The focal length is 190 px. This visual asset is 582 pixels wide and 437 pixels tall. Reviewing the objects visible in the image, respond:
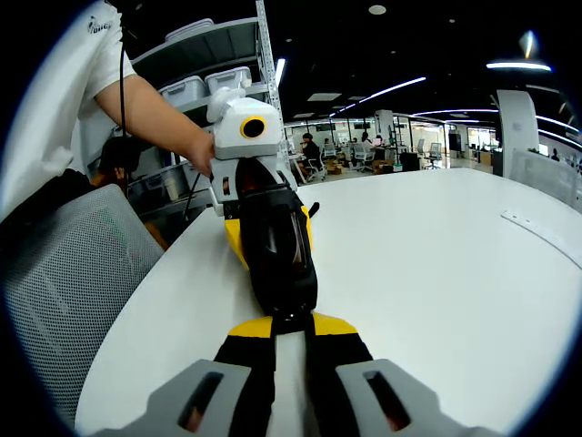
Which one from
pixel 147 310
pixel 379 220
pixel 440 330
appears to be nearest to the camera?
pixel 440 330

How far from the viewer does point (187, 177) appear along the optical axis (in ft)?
3.792

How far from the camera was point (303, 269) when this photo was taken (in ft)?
0.395

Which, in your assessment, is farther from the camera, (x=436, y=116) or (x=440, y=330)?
(x=436, y=116)

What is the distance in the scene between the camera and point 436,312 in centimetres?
9.9

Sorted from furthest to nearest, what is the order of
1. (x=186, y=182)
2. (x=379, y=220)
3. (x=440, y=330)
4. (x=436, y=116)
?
(x=436, y=116), (x=186, y=182), (x=379, y=220), (x=440, y=330)

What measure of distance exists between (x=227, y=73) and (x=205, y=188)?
804 mm

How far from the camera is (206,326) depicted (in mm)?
126

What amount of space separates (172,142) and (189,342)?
10.50 inches

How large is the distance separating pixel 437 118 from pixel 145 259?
7.198m

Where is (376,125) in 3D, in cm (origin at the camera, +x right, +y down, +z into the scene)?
(249.4, -302.0, 486.8)

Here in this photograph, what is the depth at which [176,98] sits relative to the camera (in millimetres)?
847

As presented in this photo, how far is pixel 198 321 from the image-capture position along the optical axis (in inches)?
5.14

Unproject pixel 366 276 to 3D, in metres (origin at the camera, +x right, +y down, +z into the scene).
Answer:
(0.064, 0.045, 0.156)

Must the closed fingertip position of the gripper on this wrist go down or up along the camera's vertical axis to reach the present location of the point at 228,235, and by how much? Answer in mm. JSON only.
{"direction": "up", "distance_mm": 52}

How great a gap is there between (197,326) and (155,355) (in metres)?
0.047

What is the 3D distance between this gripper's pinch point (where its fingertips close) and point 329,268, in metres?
0.065

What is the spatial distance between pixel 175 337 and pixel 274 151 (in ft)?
0.708

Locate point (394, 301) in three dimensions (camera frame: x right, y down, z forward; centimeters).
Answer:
(7.4, 5.7, 12.2)

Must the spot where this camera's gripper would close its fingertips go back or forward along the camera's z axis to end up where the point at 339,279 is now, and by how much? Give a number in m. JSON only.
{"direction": "forward", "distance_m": 0.036}

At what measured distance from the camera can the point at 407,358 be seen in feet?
0.252

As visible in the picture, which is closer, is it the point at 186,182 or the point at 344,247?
the point at 344,247

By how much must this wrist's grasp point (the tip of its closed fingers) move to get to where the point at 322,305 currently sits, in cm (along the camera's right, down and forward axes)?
(1.7, -0.1, 1.0)

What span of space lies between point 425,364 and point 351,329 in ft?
0.179

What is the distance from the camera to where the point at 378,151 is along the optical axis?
4.598 m

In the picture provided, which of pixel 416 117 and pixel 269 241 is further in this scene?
pixel 416 117

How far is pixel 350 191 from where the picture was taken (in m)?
0.429
